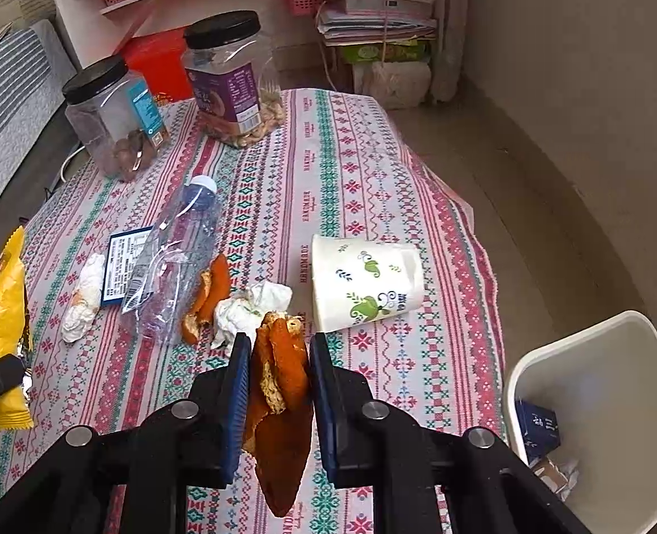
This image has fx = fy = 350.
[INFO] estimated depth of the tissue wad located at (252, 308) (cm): 26.3
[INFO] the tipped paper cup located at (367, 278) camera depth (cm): 25.3
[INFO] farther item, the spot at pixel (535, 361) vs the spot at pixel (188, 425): spot at pixel (535, 361)
